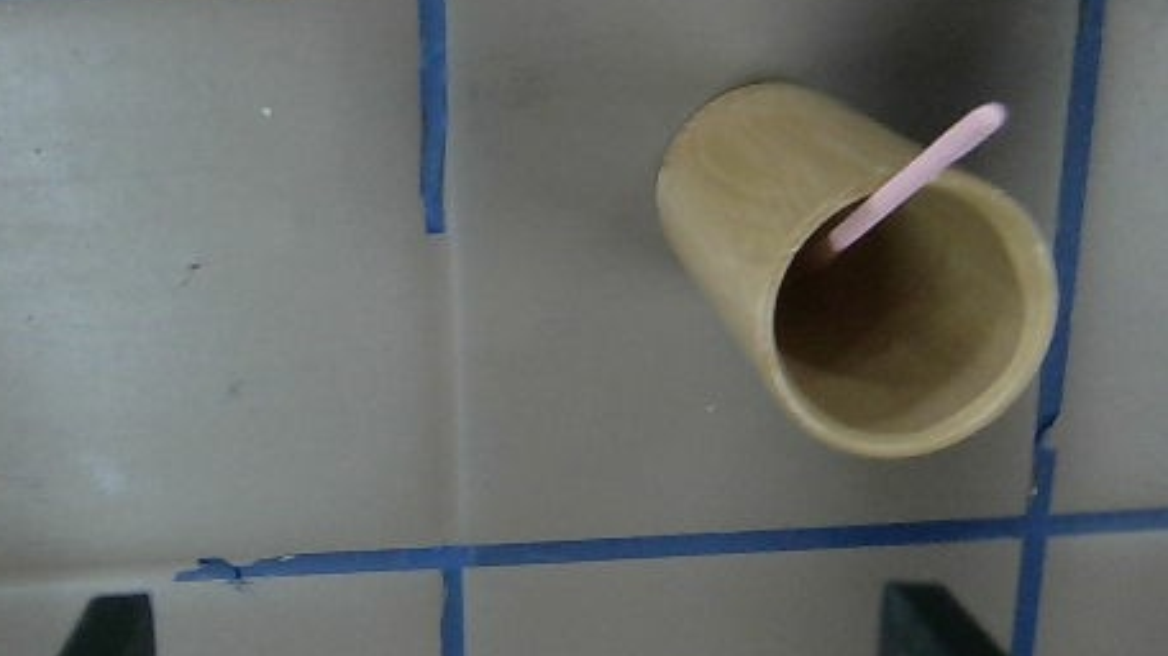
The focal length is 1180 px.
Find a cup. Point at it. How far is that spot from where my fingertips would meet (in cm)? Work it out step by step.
Where the fingertips would meet: at (513, 624), depth ≈ 16.0 cm
Cup: at (892, 347), depth ≈ 37.6 cm
Forward = object depth - fingertip depth = 37.6 - 16.0 = 21.6 cm
Right of the fingertips ≈ 13.5 cm
Down from the fingertips ≈ -0.7 cm
Straight-line distance = sqrt(forward^2 + right^2 + down^2) = sqrt(21.6^2 + 13.5^2 + (-0.7)^2) = 25.5 cm
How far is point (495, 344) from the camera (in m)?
0.455
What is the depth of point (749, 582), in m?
0.484
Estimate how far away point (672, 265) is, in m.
0.447
